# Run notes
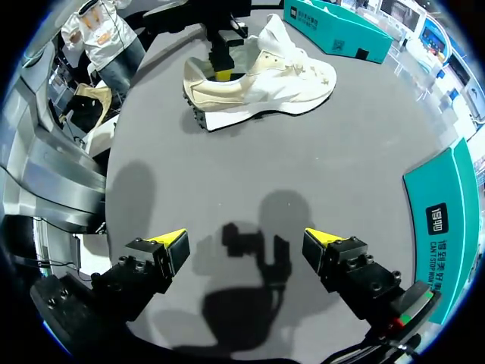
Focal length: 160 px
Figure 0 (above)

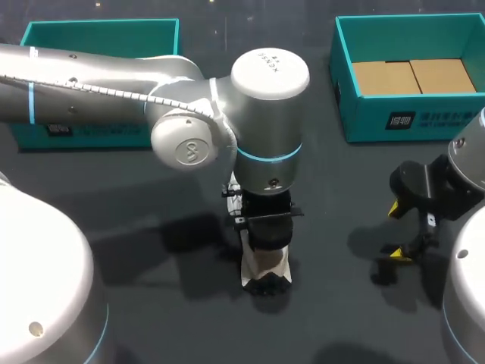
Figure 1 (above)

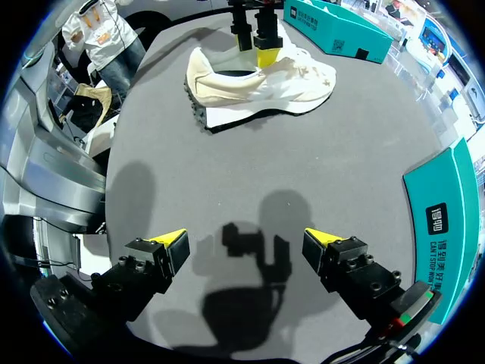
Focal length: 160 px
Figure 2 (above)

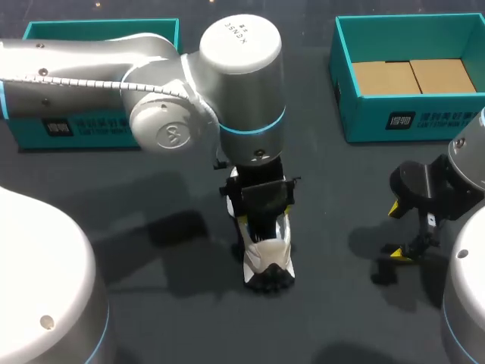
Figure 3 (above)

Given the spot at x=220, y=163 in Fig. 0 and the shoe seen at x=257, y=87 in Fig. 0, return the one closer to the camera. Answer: The shoe seen at x=257, y=87 in Fig. 0.
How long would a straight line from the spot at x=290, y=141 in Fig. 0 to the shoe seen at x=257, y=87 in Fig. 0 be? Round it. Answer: About 4 inches.
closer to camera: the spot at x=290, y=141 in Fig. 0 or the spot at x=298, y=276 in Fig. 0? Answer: The spot at x=298, y=276 in Fig. 0.
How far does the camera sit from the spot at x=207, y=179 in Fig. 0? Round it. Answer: About 9 inches.
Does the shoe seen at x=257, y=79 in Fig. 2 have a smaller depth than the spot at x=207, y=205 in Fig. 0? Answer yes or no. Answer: Yes.
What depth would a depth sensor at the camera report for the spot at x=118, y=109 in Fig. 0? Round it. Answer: About 50 inches.
